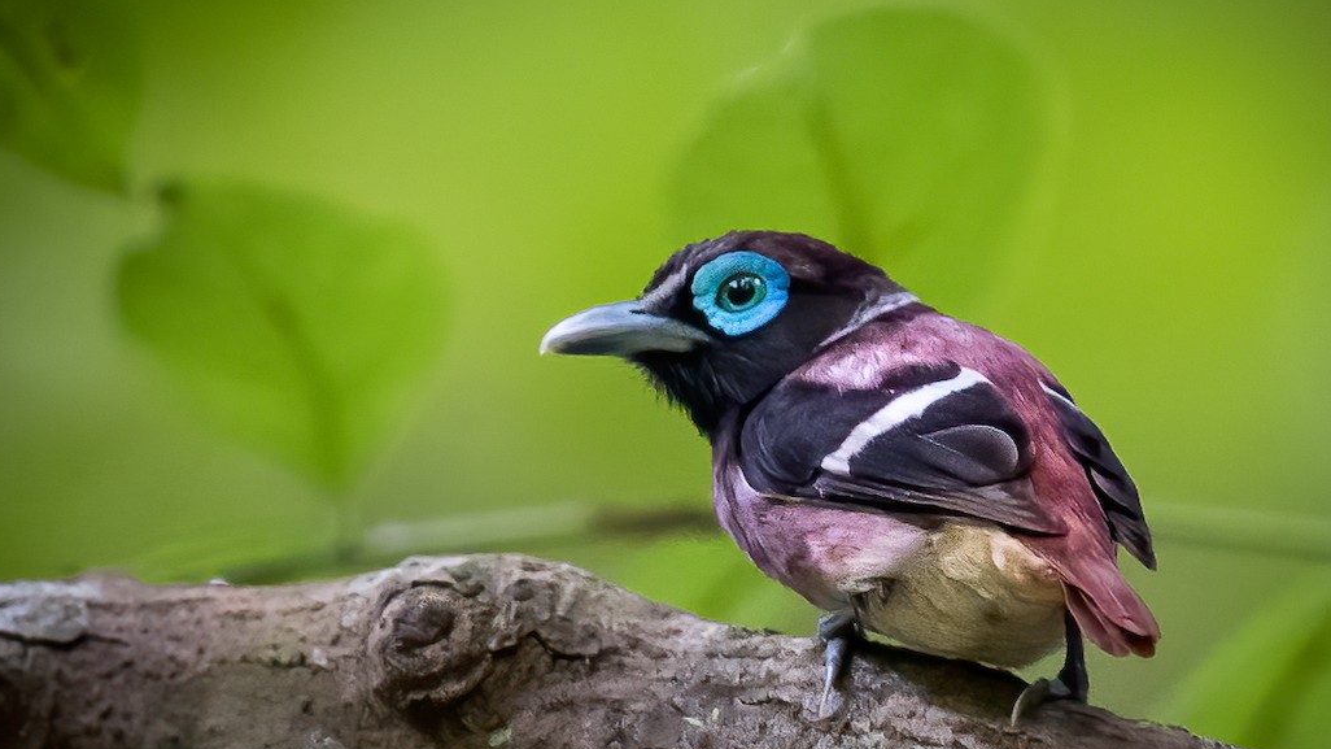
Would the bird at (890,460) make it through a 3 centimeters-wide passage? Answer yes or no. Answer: no
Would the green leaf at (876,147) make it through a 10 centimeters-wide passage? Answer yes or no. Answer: yes
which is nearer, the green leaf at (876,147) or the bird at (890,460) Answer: the bird
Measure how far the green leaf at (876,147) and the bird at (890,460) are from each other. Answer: 10 centimeters
